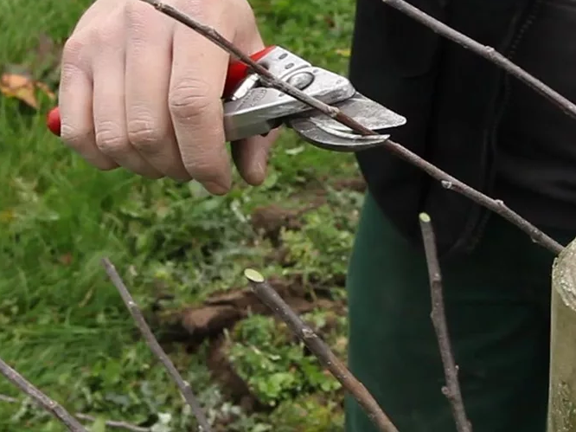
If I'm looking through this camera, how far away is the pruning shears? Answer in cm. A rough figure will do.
92 cm
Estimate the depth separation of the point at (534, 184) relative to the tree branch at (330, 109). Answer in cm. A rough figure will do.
40 cm
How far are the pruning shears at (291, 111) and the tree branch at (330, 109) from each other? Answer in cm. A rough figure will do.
14 cm
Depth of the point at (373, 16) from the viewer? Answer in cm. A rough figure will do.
120 cm
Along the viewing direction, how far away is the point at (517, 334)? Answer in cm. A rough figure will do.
128 cm
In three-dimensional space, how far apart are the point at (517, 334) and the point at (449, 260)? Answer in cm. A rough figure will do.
9 cm
